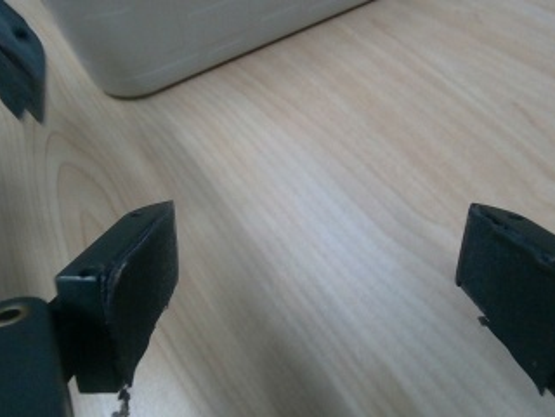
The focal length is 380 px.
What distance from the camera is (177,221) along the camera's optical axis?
173mm

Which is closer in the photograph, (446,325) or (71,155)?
(446,325)

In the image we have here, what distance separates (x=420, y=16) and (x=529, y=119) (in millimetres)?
116

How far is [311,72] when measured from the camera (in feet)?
0.768

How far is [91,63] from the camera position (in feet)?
0.686

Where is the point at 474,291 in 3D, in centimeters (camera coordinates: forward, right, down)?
(8.6, 4.5, 1.9)

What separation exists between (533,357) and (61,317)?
8.6 centimetres

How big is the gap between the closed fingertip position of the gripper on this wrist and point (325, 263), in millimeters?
48

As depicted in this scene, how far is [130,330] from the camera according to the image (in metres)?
0.070

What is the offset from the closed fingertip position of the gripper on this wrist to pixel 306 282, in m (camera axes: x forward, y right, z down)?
(0.040, 0.002, 0.021)

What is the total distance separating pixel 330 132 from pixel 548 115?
0.120 m

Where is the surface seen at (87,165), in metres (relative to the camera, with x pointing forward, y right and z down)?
(0.196, -0.099, -0.022)

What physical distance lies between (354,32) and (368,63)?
38mm

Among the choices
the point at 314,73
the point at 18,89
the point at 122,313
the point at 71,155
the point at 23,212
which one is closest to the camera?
the point at 122,313

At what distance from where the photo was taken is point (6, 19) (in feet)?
0.296

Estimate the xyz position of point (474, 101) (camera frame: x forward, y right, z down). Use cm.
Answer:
(21.1, 11.1, -6.0)

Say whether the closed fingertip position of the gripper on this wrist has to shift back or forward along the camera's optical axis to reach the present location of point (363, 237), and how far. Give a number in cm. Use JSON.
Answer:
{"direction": "forward", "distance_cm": 5.1}

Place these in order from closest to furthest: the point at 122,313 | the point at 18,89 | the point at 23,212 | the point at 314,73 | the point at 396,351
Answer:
the point at 122,313, the point at 18,89, the point at 396,351, the point at 23,212, the point at 314,73

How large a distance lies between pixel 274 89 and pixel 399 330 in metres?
0.153

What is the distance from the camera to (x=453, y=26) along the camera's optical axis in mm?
257

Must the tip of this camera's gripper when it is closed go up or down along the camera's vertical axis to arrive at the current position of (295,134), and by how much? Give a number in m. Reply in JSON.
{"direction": "up", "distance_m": 0.048}

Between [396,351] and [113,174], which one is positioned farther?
[113,174]

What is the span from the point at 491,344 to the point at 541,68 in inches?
7.20

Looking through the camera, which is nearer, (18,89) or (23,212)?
(18,89)

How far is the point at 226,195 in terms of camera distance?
18.0 centimetres

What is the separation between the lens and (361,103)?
0.215 metres

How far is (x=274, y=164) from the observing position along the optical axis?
191 millimetres
